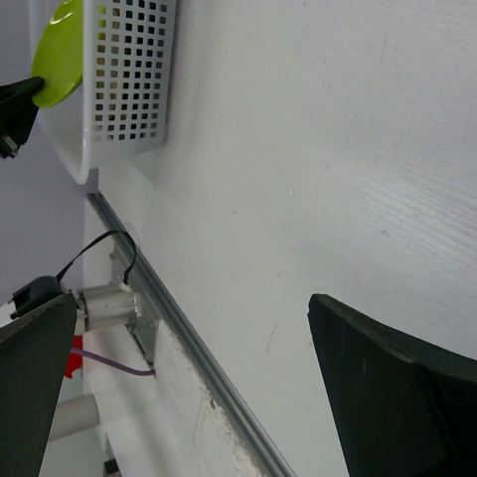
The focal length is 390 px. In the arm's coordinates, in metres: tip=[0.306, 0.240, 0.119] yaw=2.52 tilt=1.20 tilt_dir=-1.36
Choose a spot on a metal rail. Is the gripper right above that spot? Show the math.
Metal rail: pixel (271, 462)
Spot straight below the gripper: (406, 264)
Gap right in the picture ≈ -0.111 m
Gap up in the picture ≈ -0.201 m
Picture right, in the arm's axes = (cos(yaw), sin(yaw)) = (cos(2.52), sin(2.52)) = (-0.813, 0.582)
Picture up, in the arm's axes = (-sin(yaw), cos(yaw)) = (-0.582, -0.813)
Move = gap right * picture right + gap up * picture up = -0.111 * (-0.813, 0.582) + (-0.201) * (-0.582, -0.813) = (0.207, 0.099) m
New position = tip + move = (0.306, 0.240) + (0.207, 0.099) = (0.513, 0.339) m
Distance to move = sqrt(0.207^2 + 0.099^2) = 0.229 m
Lined up (within 0.02 m)? 0.229 >= 0.02, so no
